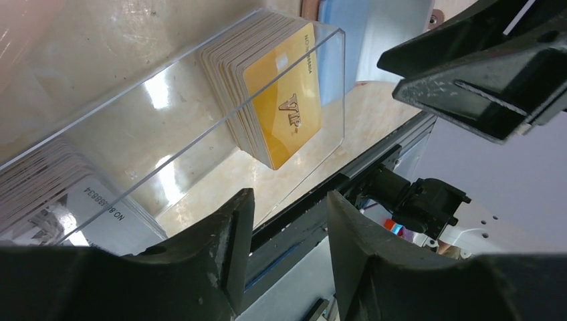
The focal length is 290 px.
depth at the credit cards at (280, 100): 175 mm
